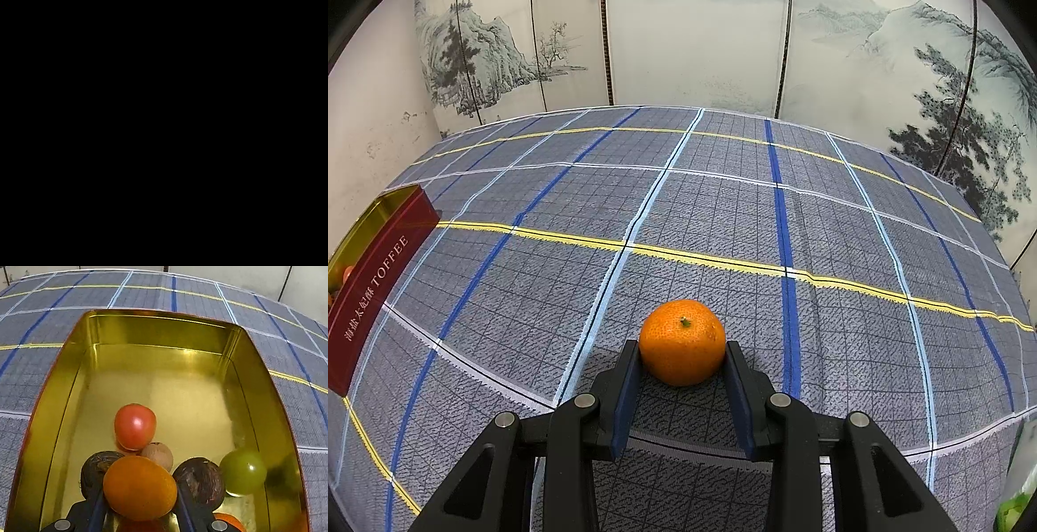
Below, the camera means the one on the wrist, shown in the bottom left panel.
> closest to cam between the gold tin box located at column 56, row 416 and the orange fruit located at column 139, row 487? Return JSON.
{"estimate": "orange fruit"}
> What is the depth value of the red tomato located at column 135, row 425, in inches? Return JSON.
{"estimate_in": 5.7}
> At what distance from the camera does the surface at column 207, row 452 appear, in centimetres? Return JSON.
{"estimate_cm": 16.9}
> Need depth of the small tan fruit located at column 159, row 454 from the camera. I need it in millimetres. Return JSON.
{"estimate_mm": 137}
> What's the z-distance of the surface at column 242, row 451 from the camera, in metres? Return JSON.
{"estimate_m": 0.139}
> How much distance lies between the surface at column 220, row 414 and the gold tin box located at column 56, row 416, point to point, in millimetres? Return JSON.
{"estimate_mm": 145}
